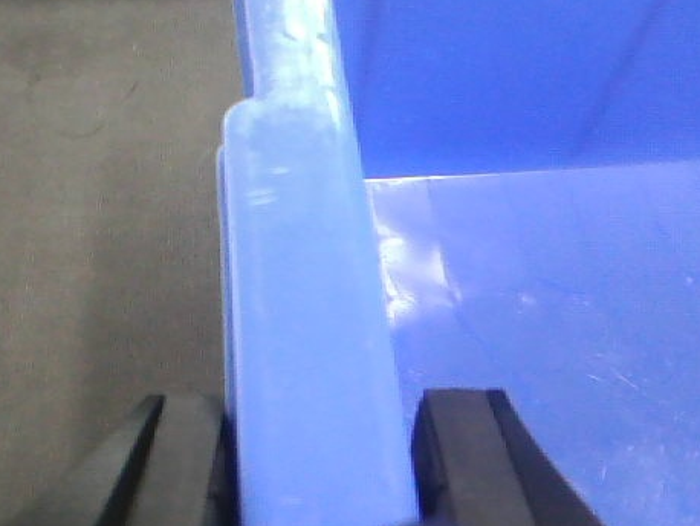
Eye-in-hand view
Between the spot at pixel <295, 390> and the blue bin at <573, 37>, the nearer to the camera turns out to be the spot at pixel <295, 390>.
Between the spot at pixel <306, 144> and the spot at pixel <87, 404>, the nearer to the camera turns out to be the spot at pixel <306, 144>.
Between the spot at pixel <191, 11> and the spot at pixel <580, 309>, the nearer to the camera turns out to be the spot at pixel <580, 309>.
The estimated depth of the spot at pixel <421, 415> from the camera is 4.0 inches.
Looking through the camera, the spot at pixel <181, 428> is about 3.8 inches away.
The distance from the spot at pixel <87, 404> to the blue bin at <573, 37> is 15.7 inches.
